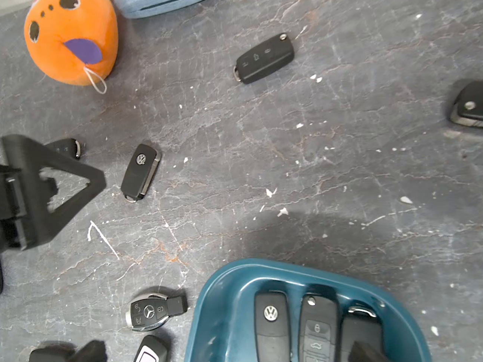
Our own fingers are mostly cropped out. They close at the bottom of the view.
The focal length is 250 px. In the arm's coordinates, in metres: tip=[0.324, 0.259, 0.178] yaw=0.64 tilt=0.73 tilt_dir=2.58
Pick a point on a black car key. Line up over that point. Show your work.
Black car key: at (273, 52)
Spot straight below the gripper: (281, 301)
Offset right in the image ≈ 0.001 m
Offset up in the image ≈ 0.244 m
Image right, in the arm's axes = (cos(yaw), sin(yaw)) = (cos(0.64), sin(0.64)) = (0.802, 0.597)
Image up, in the arm's axes = (-sin(yaw), cos(yaw)) = (-0.597, 0.802)
Move = offset right × image right + offset up × image up = 0.001 × (0.802, 0.597) + 0.244 × (-0.597, 0.802) = (-0.145, 0.196) m
Target = tip + move = (0.324, 0.259) + (-0.145, 0.196) = (0.179, 0.455) m
Length of the move = √((-0.145)² + 0.196²) = 0.244 m
Lined up before the move (within 0.02 m)? 0.244 ≥ 0.02, so no
